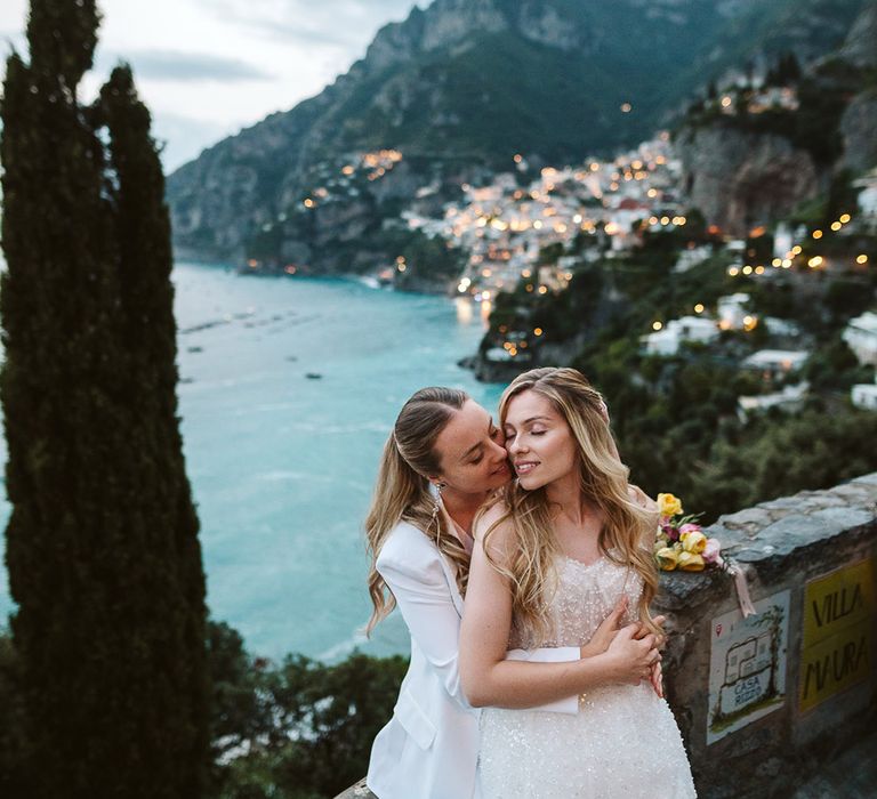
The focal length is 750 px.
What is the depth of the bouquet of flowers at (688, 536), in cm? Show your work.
Opposite edges: (669, 493), (669, 571)
True size ≈ 19.6 cm
Apparent size = 571 - 493 = 78 px
Distance from the camera = focal length × true size / apparent size = 750 × 19.6 / 78 = 188.5 cm
